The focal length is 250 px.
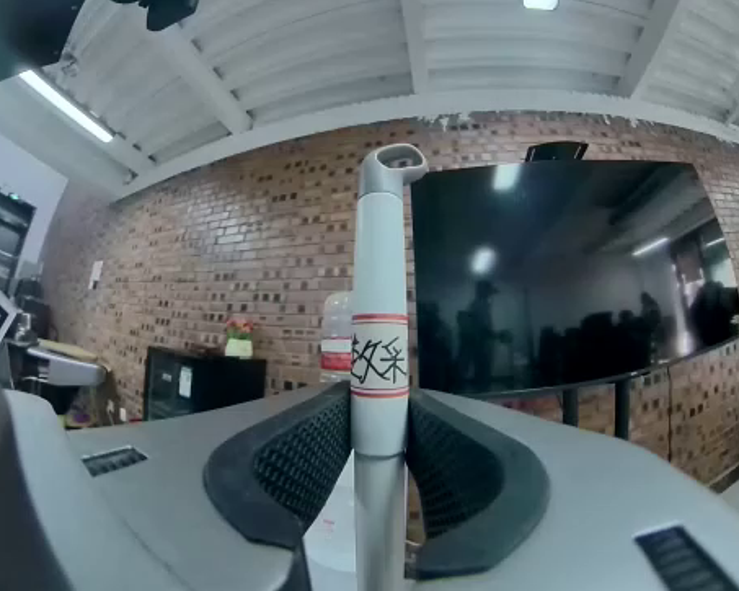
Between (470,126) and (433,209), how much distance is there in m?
0.959

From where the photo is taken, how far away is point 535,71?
1.161 meters

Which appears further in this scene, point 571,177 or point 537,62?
point 537,62

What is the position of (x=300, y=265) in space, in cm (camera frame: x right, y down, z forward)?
(-37.3, -15.8, 130.7)

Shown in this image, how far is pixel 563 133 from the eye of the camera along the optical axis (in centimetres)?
106.5

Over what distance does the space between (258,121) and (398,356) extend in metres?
2.532

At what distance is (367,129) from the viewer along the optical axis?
4.541ft

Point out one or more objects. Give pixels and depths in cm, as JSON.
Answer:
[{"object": "handle", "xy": [380, 328], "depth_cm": 9.2}]

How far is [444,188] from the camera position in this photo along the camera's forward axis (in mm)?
767

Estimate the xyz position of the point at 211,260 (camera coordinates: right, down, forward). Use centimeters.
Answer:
(-105.6, -20.4, 148.3)

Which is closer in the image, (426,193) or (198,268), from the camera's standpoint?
(426,193)

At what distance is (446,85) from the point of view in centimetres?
144.4

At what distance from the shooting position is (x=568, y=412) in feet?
2.214

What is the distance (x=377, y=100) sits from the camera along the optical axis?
4.640 ft

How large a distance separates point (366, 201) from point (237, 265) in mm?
1553

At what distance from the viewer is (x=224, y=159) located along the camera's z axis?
1.679 meters

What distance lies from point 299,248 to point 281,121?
3.839 ft

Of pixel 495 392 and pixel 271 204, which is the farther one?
pixel 271 204
